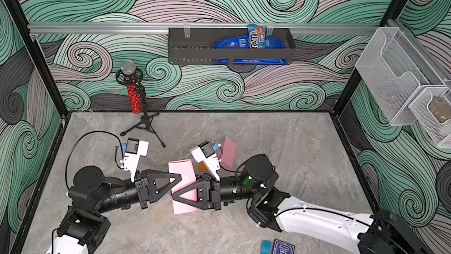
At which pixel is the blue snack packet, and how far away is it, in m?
(257, 39), 0.917 m
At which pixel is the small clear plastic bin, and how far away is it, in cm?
(444, 118), 67.1 cm
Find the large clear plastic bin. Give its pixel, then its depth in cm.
(392, 72), 80.1 cm
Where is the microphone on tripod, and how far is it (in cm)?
(128, 74), 101.6 cm
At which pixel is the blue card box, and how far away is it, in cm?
(283, 253), 83.9 cm
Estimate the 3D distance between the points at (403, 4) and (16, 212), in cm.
139.5
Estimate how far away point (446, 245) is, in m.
0.757
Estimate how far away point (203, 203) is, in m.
0.630
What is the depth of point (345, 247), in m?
0.502
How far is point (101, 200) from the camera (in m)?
0.576
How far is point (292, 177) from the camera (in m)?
1.026
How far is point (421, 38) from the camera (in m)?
0.831
